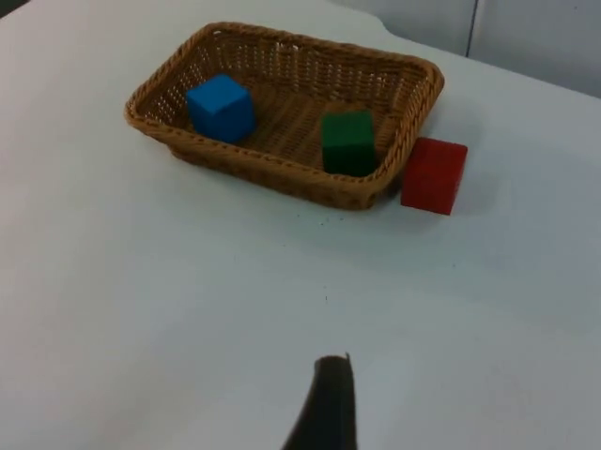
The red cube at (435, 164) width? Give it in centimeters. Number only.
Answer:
5.0
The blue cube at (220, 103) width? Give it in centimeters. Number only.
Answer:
7.0
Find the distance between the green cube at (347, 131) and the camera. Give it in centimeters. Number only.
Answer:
53.8
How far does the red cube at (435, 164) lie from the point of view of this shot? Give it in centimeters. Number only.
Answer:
52.4
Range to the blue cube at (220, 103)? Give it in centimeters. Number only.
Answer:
58.3
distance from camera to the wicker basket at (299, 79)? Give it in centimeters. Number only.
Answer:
65.8
